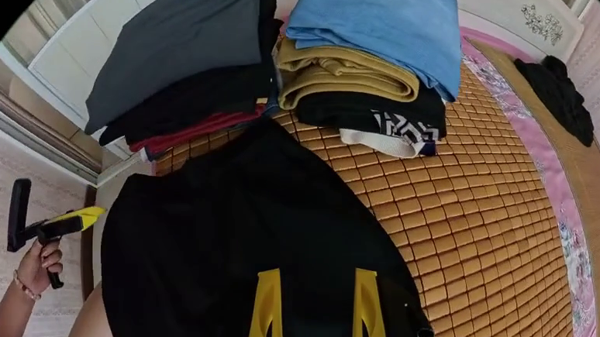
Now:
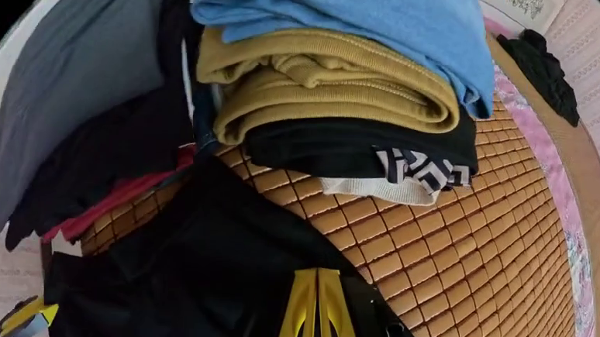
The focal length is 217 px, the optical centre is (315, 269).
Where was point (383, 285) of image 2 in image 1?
[377, 208]
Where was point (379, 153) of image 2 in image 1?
[375, 115]
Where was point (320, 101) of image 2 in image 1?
[341, 82]
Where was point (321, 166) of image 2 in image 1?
[340, 121]
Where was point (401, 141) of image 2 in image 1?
[389, 108]
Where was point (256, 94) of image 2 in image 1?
[307, 77]
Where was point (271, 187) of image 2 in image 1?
[308, 138]
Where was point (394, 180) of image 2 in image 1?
[384, 132]
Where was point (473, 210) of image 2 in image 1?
[456, 175]
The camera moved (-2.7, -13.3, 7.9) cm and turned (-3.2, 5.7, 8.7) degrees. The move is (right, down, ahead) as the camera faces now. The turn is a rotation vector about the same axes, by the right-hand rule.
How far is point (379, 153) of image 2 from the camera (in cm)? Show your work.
Same point in image 1: (375, 115)
Lens distortion: too large to triangulate
Estimated depth ≈ 15.4 cm
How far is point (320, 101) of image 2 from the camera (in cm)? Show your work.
Same point in image 1: (341, 82)
Lens distortion: too large to triangulate
Estimated depth ≈ 11.7 cm
